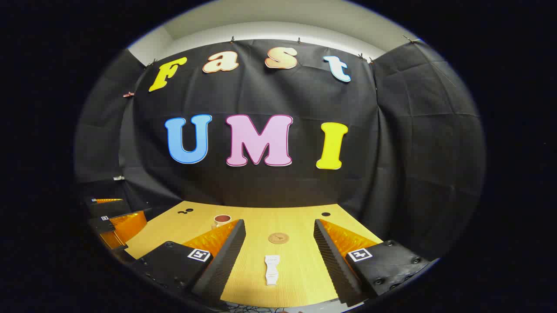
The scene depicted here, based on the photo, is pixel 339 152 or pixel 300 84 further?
pixel 339 152

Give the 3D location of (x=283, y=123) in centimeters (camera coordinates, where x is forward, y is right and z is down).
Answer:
(73.2, 2.3, -22.6)

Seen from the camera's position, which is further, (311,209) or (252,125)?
(311,209)

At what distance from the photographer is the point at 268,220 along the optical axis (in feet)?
2.286

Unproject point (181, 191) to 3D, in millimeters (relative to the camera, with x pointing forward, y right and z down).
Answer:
(786, -683, 247)

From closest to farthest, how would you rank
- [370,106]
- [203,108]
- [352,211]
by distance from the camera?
1. [203,108]
2. [370,106]
3. [352,211]

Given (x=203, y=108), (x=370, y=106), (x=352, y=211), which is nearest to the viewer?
(x=203, y=108)

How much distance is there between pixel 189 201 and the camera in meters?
0.822

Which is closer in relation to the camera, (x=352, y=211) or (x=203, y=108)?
(x=203, y=108)

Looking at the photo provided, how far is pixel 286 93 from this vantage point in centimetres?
70.5

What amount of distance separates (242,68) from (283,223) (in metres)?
1.025

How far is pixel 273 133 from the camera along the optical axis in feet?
2.418

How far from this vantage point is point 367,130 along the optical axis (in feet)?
2.566

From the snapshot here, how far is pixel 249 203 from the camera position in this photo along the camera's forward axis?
2.769 ft

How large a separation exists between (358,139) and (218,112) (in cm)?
86.5

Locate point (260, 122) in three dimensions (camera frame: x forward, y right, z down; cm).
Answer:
(72.0, -9.6, -22.9)

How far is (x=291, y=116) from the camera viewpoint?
0.733 m

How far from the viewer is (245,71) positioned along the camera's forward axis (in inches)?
25.38

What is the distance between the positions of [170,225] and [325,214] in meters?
0.885

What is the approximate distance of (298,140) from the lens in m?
0.764

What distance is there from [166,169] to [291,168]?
2.768 feet

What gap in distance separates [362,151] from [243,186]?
2.590 feet

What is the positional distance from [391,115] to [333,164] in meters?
0.568
